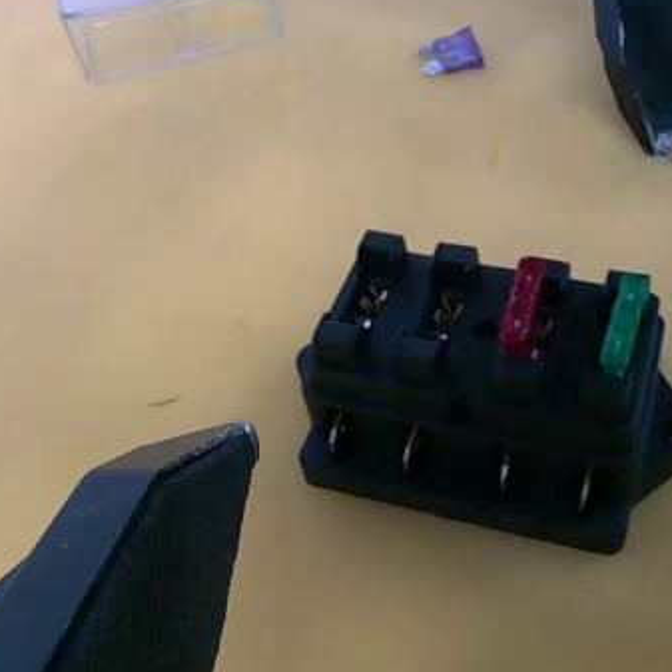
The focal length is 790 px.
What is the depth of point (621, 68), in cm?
21.3
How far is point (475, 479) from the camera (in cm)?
14.9
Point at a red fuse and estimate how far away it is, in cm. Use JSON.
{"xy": [527, 302], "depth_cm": 13.7}
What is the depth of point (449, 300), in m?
0.15
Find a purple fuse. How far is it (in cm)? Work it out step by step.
Pixel: (453, 54)
Edge pixels: (422, 60), (480, 46)
Apparent span = √((480 − 422)² + (60 − 46)²) = 60 px
Actual span ≈ 1.9 cm
Depth = focal length × actual span / apparent span = 790 × 1.9 / 60 = 25.0 cm
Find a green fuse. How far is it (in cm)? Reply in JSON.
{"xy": [621, 324], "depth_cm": 13.2}
